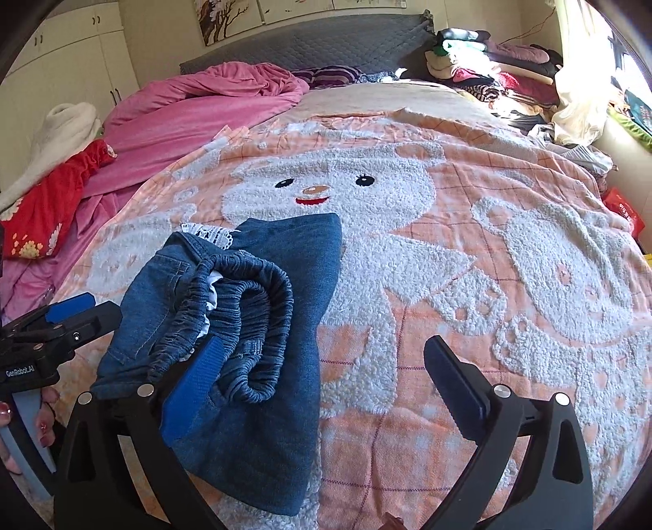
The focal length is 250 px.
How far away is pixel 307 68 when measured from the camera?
1.451 m

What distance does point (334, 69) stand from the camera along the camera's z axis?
131.3cm

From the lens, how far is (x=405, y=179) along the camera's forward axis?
307mm

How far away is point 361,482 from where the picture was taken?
0.334 ft

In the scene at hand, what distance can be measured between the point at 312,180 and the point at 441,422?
31.9 cm

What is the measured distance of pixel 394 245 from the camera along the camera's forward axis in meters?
0.227

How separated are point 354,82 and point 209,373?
178.6 cm

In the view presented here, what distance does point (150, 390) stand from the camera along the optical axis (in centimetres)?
6.2

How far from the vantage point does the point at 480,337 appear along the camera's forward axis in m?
0.145

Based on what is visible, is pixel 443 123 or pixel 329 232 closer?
pixel 329 232

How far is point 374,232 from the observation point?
0.803 ft

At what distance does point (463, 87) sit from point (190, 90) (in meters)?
1.428

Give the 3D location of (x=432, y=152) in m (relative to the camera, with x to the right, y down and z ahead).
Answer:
(0.171, -0.181, 0.335)

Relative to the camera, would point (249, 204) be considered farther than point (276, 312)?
Yes

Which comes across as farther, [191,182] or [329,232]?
[191,182]

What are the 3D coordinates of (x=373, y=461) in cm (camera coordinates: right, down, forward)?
(2.8, 11.0, 11.0)

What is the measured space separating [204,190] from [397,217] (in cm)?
35.6

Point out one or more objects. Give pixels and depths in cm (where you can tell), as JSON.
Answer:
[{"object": "red garment", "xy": [44, 203]}, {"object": "pink duvet", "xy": [212, 106], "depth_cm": 61.7}, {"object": "grey headboard", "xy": [326, 44]}]
